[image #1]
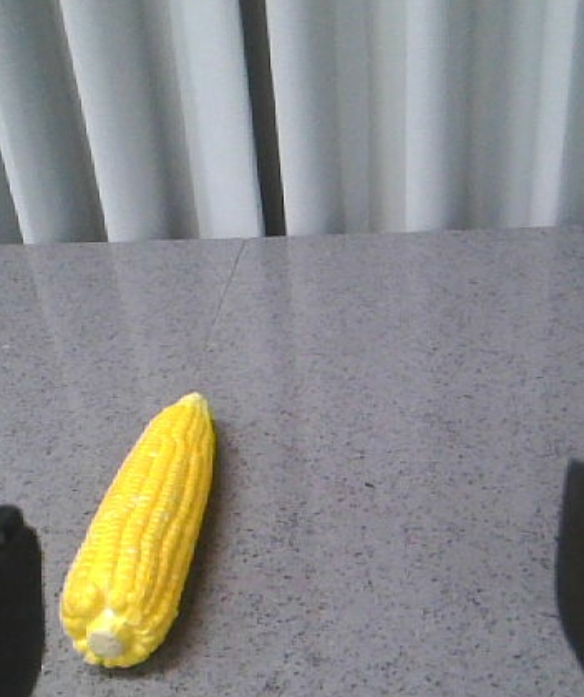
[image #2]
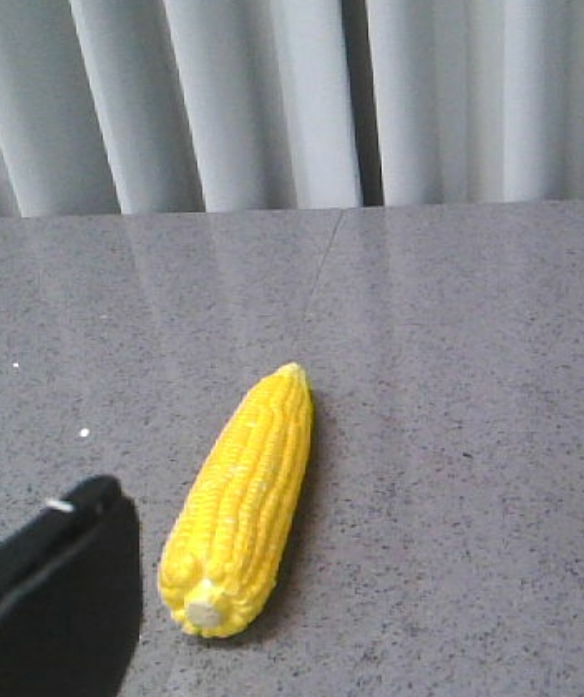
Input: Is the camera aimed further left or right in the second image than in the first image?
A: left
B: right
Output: A: left
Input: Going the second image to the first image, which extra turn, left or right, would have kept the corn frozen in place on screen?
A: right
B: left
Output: B: left
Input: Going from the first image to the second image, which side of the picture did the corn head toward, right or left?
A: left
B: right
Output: B: right
